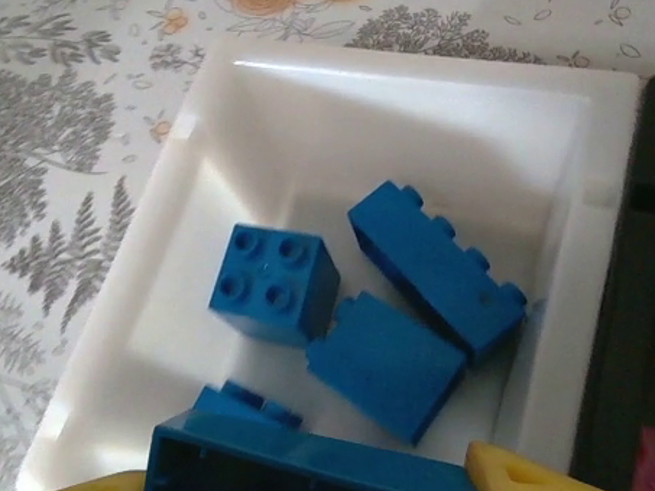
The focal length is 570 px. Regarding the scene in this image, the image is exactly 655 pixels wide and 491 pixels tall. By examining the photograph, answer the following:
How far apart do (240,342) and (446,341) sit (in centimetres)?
7.9

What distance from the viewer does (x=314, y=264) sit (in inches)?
7.18

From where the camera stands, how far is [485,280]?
0.581 feet

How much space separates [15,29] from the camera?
323 millimetres

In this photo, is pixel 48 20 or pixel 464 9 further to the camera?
pixel 48 20

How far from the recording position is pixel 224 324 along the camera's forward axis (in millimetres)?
204

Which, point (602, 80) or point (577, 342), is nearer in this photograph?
point (577, 342)

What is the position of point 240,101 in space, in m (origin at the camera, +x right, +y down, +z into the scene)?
(-0.028, -0.045, 0.180)

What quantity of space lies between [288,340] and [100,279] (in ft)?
0.327

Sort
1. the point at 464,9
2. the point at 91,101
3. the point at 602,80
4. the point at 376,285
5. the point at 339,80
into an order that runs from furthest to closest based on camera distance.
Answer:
the point at 91,101, the point at 464,9, the point at 376,285, the point at 339,80, the point at 602,80

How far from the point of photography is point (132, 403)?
0.516ft

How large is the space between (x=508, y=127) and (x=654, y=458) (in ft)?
0.329

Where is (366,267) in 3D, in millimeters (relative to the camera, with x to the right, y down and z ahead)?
(15, 9, 219)

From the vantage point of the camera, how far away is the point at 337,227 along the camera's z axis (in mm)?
228

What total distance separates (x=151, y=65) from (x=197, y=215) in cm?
15.3

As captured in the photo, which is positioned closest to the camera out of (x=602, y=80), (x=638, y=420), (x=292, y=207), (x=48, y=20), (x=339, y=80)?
(x=638, y=420)

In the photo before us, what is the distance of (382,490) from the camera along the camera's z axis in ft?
0.230

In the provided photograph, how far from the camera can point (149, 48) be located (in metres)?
0.293

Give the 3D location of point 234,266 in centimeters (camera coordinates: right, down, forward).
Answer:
(-3.1, 0.7, 18.6)

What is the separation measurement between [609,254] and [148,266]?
115 mm

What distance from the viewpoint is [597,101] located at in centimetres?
14.4

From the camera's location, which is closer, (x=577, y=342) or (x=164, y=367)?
(x=577, y=342)

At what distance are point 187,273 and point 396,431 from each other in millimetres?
79
